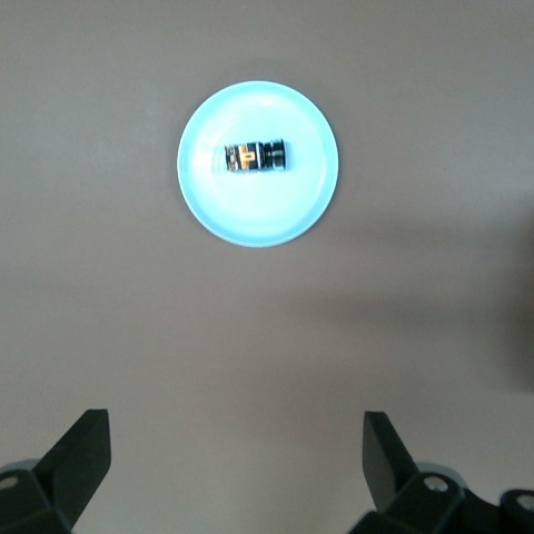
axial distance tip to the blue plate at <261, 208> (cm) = 36.1
